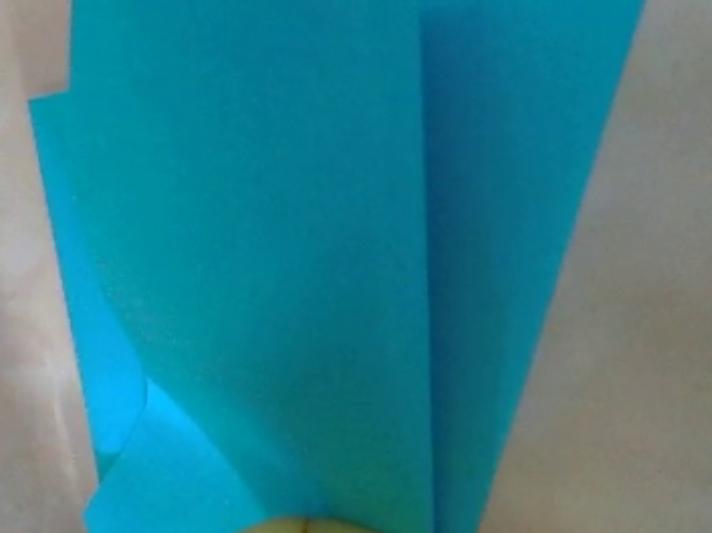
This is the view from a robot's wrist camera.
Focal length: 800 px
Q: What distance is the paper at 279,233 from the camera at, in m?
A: 0.082 meters
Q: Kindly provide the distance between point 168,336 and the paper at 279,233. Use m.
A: 0.025 meters
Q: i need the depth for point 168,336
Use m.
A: 0.097 meters
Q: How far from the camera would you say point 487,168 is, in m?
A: 0.071 meters
